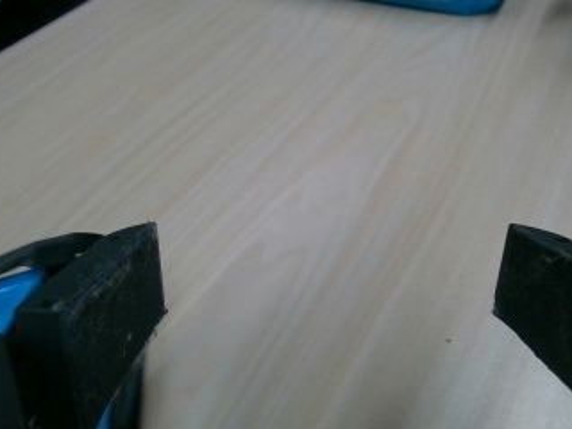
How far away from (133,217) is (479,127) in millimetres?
213

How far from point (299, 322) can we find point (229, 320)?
0.107ft

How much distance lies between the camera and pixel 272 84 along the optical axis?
0.930 feet

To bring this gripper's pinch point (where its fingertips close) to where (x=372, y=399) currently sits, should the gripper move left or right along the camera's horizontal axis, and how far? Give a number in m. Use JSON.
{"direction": "right", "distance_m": 0.022}

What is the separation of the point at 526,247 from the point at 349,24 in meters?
0.287

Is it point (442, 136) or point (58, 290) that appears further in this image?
point (442, 136)

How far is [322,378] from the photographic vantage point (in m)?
0.160

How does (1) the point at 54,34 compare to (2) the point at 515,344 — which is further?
(1) the point at 54,34

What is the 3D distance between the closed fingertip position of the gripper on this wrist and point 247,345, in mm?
83

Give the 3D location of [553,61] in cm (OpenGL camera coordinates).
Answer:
(18.2, 10.4, -25.8)

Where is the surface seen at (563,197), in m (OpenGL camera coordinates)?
(0.142, 0.009, -0.194)

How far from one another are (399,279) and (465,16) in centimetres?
24.2

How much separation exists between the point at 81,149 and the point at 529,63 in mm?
314

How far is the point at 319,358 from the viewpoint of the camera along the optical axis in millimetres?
165

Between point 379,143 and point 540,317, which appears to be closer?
point 540,317

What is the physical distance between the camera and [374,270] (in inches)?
7.28

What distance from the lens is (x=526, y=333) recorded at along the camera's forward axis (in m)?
0.086

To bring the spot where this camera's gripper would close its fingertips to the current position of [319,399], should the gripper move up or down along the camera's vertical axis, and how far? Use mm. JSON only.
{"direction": "down", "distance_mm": 67}

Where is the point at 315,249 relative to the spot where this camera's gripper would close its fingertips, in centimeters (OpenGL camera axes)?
(0.3, -1.0, -8.3)

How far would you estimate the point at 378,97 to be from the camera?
0.853 feet

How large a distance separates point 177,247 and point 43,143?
15.1cm

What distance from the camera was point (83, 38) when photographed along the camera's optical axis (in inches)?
14.48

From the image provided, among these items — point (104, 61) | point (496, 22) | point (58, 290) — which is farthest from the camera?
point (104, 61)

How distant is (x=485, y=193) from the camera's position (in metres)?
0.202

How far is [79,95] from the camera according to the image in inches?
12.23

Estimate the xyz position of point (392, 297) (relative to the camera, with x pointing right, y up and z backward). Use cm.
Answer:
(4.9, -3.8, -17.6)

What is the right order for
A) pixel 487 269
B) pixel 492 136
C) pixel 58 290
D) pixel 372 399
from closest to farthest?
pixel 58 290, pixel 372 399, pixel 487 269, pixel 492 136
